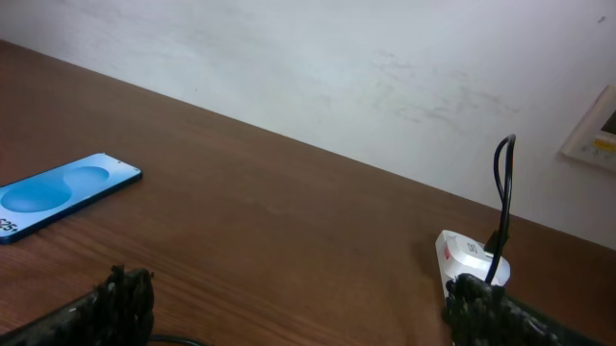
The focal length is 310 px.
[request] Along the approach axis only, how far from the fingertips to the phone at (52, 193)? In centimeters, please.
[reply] 21.4 cm
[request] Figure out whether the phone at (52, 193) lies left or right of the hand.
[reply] left
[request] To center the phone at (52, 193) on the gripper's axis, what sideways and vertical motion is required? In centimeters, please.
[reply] 26.9 cm left, 8.5 cm down
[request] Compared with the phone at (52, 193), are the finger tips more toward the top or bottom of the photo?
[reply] bottom
